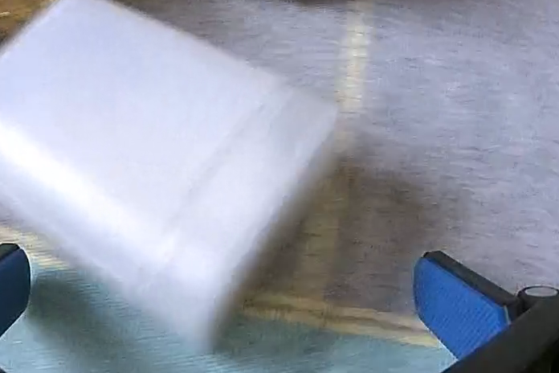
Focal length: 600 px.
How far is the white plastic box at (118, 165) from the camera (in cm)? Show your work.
True size ≈ 5.8 cm
Edges: (61, 250), (203, 41)
Size in pixels = √((203 − 61)² + (250 − 41)²) = 253 px
Distance from the camera = focal length × true size ÷ size in pixels = 600 × 5.8 ÷ 253 = 13.8 cm
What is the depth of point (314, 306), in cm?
15.2
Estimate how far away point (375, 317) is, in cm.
15.0
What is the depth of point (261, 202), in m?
0.124
